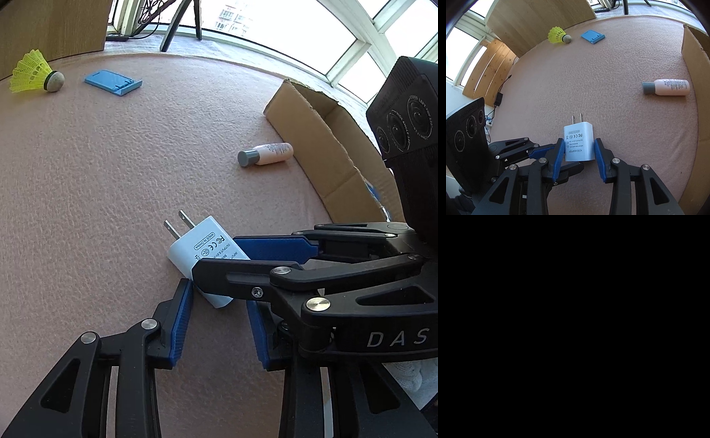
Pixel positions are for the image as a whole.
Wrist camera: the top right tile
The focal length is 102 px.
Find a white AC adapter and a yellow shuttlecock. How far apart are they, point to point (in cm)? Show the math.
White AC adapter: pixel (579, 142), depth ≈ 11.3 cm
Yellow shuttlecock: pixel (558, 35), depth ≈ 23.5 cm
Offset in the image plane ≈ 27.7 cm
Depth offset = 23.5 - 11.3 = 12.2 cm
Total distance = √(offset in the image plane² + depth offset²) = √(27.7² + 12.2²) = 30.3 cm
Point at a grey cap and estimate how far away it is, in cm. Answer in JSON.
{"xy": [648, 88], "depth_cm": 9.8}
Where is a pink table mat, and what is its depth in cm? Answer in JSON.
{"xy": [594, 83], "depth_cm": 15.7}
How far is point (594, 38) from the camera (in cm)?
18.8
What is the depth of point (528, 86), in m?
0.277
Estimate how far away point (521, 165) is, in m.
0.193
